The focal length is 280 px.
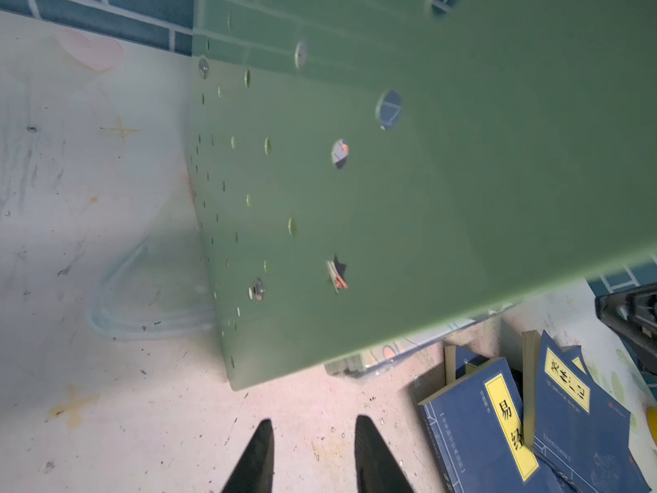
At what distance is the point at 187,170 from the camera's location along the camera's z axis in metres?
0.27

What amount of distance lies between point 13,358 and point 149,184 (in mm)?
150

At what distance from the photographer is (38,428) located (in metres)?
0.15

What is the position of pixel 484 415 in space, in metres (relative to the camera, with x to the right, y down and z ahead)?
(0.158, 0.161, 0.277)

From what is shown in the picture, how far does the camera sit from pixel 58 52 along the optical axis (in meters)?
0.26

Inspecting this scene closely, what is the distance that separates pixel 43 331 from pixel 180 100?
0.24 metres

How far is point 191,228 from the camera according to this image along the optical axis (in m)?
0.24

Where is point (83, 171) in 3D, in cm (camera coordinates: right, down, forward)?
(-20.5, -5.8, 22.5)

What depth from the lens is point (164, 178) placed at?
25.5cm

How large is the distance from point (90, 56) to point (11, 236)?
0.19m

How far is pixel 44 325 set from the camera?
16.9cm

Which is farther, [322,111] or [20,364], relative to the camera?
[20,364]

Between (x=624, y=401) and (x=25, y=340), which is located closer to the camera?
(x=25, y=340)

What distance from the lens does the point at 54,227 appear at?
0.647ft

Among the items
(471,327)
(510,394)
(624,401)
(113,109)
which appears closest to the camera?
(113,109)

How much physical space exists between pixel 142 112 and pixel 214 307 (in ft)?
0.66

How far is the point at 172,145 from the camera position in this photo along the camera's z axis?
275 millimetres
